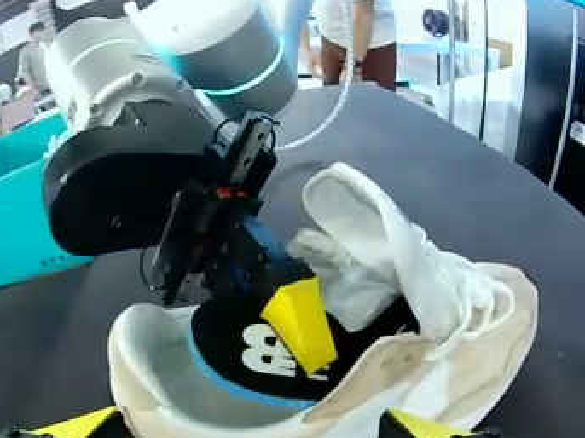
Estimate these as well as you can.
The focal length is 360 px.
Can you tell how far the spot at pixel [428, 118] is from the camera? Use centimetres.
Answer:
70.7cm.
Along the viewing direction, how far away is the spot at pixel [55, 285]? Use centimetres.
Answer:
34.7cm.
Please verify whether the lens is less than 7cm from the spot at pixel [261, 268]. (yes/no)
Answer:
No.
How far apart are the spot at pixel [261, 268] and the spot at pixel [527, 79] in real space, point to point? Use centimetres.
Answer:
202.4cm.
